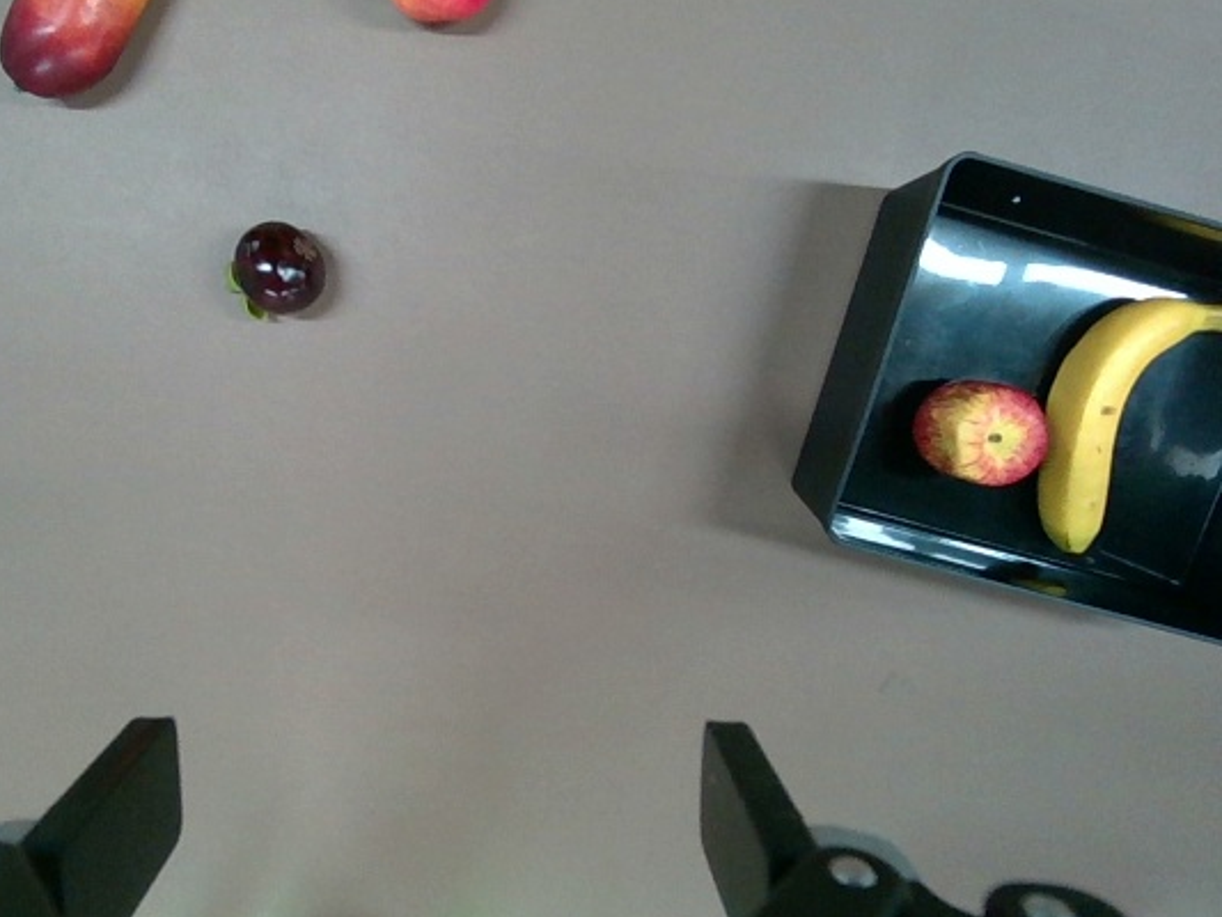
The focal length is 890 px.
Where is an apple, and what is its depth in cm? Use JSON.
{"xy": [980, 434], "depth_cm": 56.6}
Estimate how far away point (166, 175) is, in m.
0.61
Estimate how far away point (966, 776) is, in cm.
67.6
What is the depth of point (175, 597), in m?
0.66
